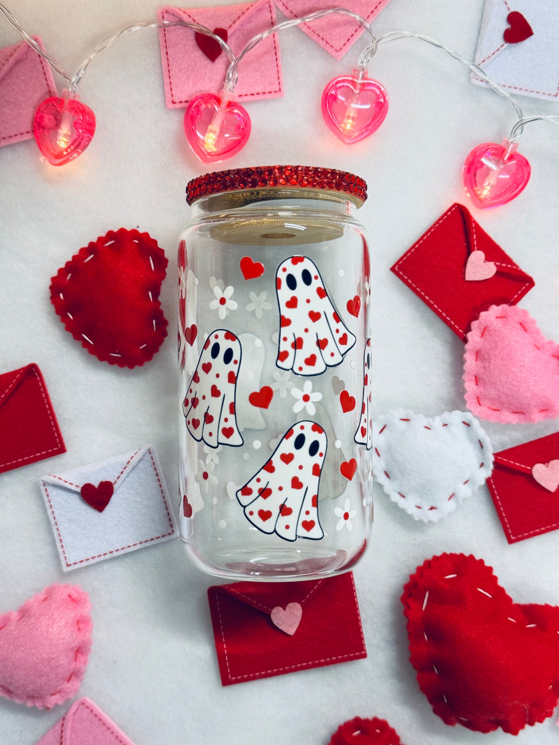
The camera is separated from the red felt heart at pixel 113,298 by 290 mm.
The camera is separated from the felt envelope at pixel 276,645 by 306 mm.
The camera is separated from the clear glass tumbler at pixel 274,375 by 263 mm.
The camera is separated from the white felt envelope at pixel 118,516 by 305 mm.
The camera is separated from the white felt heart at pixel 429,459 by 302 mm.
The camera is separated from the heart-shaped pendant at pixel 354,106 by 291 mm.
